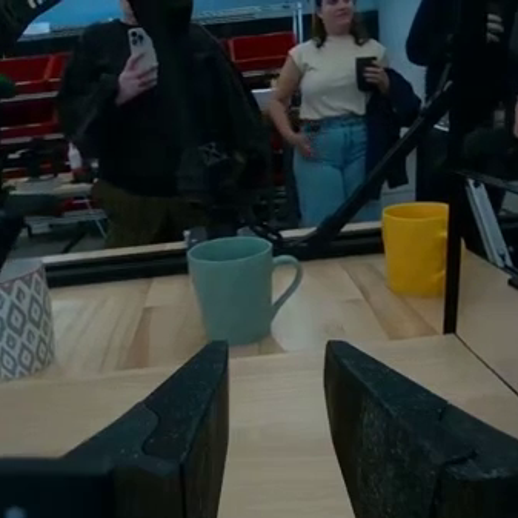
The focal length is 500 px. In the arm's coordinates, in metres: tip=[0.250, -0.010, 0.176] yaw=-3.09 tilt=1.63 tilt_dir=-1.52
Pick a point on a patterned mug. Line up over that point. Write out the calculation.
Patterned mug: pixel (9, 305)
Spot straight below the gripper: below the image
Error right in the image ≈ -0.236 m
Error up in the image ≈ 0.337 m
Image right, in the arm's axes = (cos(yaw), sin(yaw)) = (cos(-3.09), sin(-3.09)) = (-0.999, -0.052)
Image up, in the arm's axes = (-sin(yaw), cos(yaw)) = (0.052, -0.999)
Move = error right * image right + error up * image up = -0.236 * (-0.999, -0.052) + 0.337 * (0.052, -0.999) = (0.253, -0.324) m
New position = tip + move = (0.250, -0.010) + (0.253, -0.324) = (0.503, -0.334) m
Distance to move = sqrt(0.253^2 + (-0.324)^2) = 0.411 m
Lined up to begin with (within 0.02 m)? 0.411 >= 0.02, so no
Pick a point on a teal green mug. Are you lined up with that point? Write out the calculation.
Teal green mug: pixel (234, 262)
Spot straight below the gripper: below the image
Error right in the image ≈ -0.025 m
Error up in the image ≈ 0.376 m
Image right, in the arm's axes = (cos(yaw), sin(yaw)) = (cos(-3.09), sin(-3.09)) = (-0.999, -0.052)
Image up, in the arm's axes = (-sin(yaw), cos(yaw)) = (0.052, -0.999)
Move = error right * image right + error up * image up = -0.025 * (-0.999, -0.052) + 0.376 * (0.052, -0.999) = (0.045, -0.374) m
New position = tip + move = (0.250, -0.010) + (0.045, -0.374) = (0.295, -0.384) m
Distance to move = sqrt(0.045^2 + (-0.374)^2) = 0.377 m
Lined up (within 0.02 m)? 0.377 >= 0.02, so no
